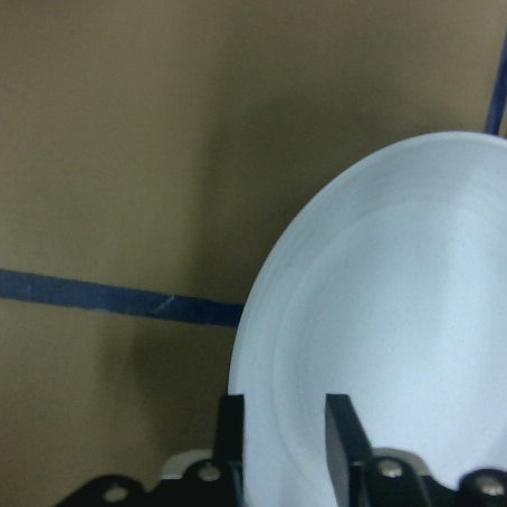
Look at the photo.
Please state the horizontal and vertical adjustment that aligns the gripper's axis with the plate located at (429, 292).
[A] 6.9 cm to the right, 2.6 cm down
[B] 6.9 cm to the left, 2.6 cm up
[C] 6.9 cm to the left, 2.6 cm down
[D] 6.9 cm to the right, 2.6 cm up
[D] 6.9 cm to the right, 2.6 cm up
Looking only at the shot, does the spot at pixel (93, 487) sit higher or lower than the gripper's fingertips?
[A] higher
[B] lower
[B] lower
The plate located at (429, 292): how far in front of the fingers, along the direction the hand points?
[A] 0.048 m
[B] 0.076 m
[B] 0.076 m
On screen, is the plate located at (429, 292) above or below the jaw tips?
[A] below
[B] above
[B] above
